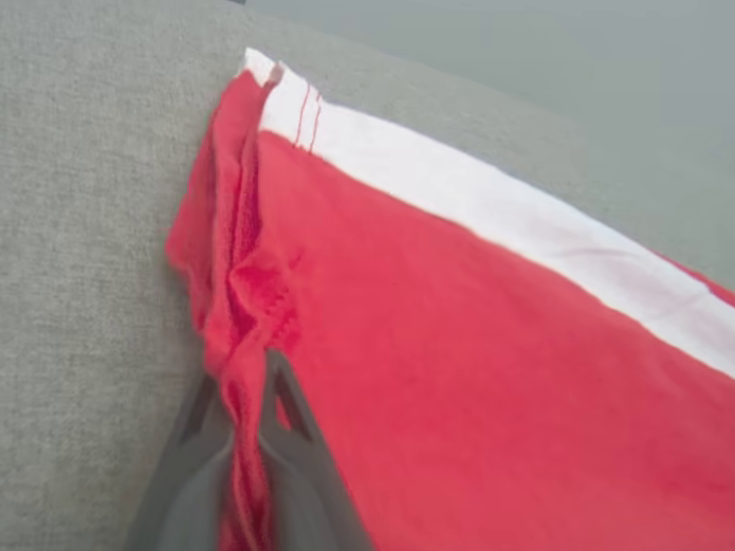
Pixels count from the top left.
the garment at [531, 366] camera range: 16 centimetres
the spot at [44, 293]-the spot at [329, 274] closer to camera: The spot at [44, 293]
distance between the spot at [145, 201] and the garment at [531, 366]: 12 centimetres
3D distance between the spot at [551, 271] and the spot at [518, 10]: 49 centimetres
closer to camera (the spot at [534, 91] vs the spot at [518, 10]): The spot at [518, 10]
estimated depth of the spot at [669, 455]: 17 centimetres
